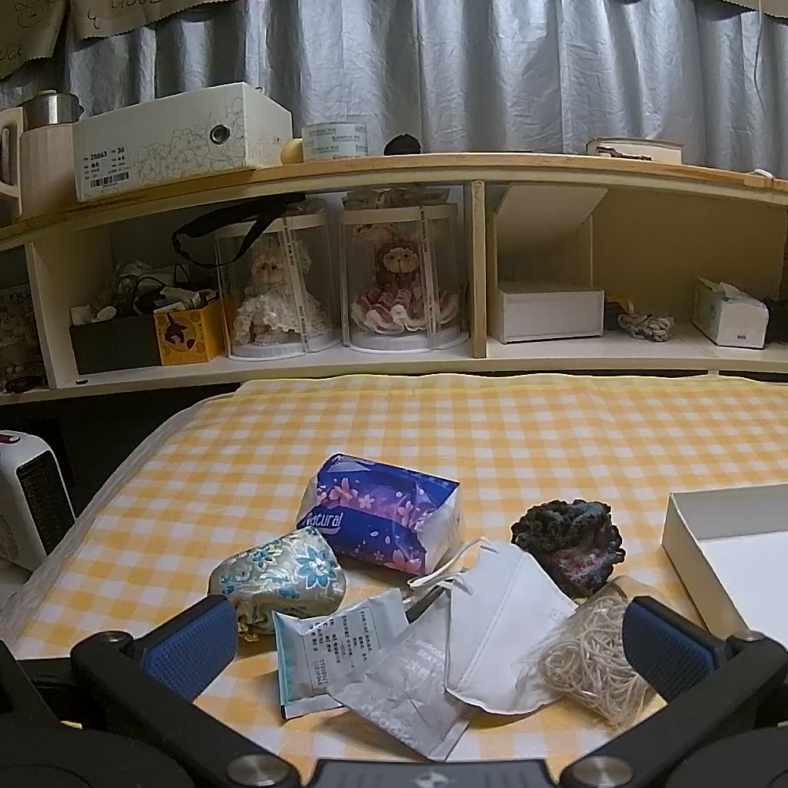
Please report the distance between the lens and the floral pouch @ (294,573). Give it in centimeters. Digits only.

38.3

I'm about to grab the purple tissue pack. How wide is it (centimeters)? Digits only.

8.0

How long does the purple tissue pack measure from end to end (centimeters)? Digits only.

13.1

Which would the camera see as farther away: the purple tissue pack or the white face mask @ (507,605)?

purple tissue pack

How far off is the small white heater @ (11,478) from the purple tissue pack @ (390,516) (centimeters)? Digits only.

61.0

In three-dimensional space, how far apart are the white face mask @ (507,605) and the floral pouch @ (294,573) (centimeters)? Digits only.

14.5

